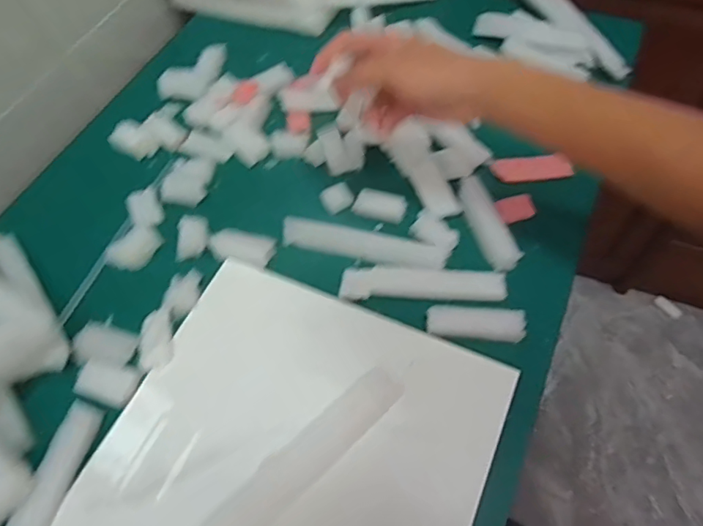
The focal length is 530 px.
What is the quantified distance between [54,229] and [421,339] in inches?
17.02

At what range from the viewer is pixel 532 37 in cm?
64.2

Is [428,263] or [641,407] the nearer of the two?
[428,263]

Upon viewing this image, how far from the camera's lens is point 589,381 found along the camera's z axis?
1152 millimetres

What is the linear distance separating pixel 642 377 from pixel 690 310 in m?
0.19

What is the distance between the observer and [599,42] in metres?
0.61

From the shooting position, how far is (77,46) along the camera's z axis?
655 millimetres

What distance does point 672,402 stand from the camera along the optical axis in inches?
43.22

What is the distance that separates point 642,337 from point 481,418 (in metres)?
0.93

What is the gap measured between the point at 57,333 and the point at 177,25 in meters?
0.50

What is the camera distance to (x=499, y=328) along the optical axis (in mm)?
462

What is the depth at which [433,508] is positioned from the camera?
1.327ft

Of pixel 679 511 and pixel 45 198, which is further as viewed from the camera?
pixel 679 511

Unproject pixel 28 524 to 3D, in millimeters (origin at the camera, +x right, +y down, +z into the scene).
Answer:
(-239, 193, 406)

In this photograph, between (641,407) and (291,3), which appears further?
(641,407)

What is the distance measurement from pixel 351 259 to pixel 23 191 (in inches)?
15.34

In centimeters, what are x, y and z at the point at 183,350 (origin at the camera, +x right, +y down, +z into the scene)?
(-15.2, 7.9, 48.9)

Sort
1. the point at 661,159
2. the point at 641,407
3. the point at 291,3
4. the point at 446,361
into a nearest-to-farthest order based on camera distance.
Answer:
1. the point at 661,159
2. the point at 446,361
3. the point at 291,3
4. the point at 641,407

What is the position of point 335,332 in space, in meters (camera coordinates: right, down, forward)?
(-0.014, 0.061, 0.473)

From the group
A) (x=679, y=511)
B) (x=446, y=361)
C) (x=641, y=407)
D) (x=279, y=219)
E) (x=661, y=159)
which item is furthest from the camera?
(x=641, y=407)

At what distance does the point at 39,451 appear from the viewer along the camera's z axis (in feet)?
1.41

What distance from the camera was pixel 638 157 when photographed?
1.177 feet

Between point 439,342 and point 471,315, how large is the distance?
0.04 metres
